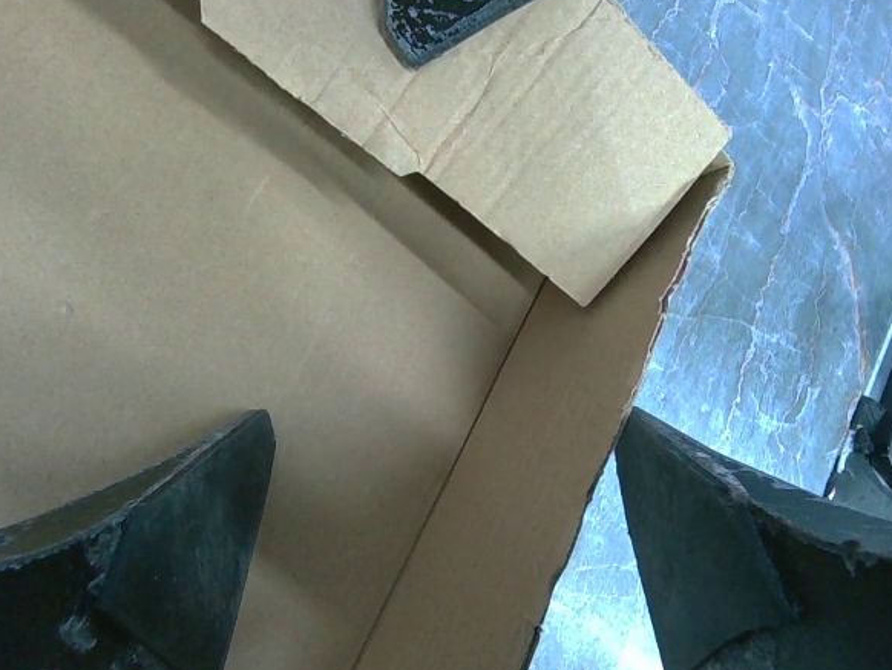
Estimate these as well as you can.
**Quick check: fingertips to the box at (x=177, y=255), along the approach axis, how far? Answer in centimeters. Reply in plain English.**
Depth-wise, along the approach, the box at (x=177, y=255) lies in front of the fingers by 3.1cm.

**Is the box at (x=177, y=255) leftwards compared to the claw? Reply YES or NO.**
YES

